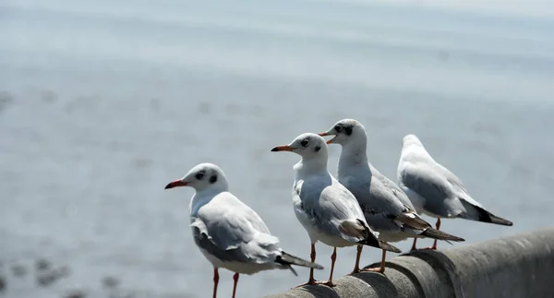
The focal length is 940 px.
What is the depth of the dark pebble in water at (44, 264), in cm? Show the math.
Edges: (35, 264), (50, 264)
True size ~ 27.1 cm
Size in the image = 50 - 35 = 15 px
Distance from the camera = focal length * true size / size in the image = 940 * 27.1 / 15 = 1698.3 cm
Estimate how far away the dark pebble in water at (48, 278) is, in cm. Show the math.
Edges: (37, 282), (57, 276)
True size ~ 37.7 cm
Size in the image = sqrt((57 - 37)**2 + (282 - 276)**2) = 21 px
Distance from the camera = focal length * true size / size in the image = 940 * 37.7 / 21 = 1687.5 cm
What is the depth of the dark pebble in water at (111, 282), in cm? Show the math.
Edges: (102, 282), (119, 282)
True size ~ 30.5 cm
Size in the image = 119 - 102 = 17 px
Distance from the camera = focal length * true size / size in the image = 940 * 30.5 / 17 = 1686.5 cm
